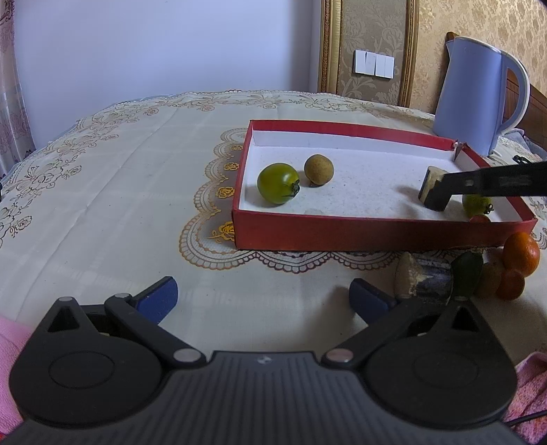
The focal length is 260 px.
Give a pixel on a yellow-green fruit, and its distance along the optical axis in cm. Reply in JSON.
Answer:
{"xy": [477, 205], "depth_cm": 20.0}

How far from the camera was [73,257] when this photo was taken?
159mm

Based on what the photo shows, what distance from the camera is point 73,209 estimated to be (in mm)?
208

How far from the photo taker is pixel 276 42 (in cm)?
75.3

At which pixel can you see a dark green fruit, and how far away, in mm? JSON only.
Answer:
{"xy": [468, 273], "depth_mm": 131}

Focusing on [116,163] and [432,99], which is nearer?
[116,163]

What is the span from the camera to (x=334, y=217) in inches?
6.08

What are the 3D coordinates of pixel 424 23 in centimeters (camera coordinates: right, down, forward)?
(63.6, -81.1, 69.1)

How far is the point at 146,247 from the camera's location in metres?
0.175

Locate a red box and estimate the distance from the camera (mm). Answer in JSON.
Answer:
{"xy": [376, 236], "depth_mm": 165}

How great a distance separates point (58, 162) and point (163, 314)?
35.6 cm

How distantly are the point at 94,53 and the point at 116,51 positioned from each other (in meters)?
0.095

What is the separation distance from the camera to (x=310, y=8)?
0.681 m

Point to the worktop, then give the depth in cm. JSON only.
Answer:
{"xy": [107, 220], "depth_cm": 19.6}

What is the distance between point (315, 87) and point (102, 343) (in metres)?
0.931

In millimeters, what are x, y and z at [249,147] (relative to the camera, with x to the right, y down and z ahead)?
(-24, -76, 255)

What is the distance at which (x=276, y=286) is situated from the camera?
156mm

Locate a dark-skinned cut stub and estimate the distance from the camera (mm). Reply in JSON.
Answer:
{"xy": [425, 280], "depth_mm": 124}

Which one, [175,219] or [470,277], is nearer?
[470,277]

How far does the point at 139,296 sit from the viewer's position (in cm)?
9.9

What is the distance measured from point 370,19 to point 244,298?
97.6cm

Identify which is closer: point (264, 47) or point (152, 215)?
point (152, 215)
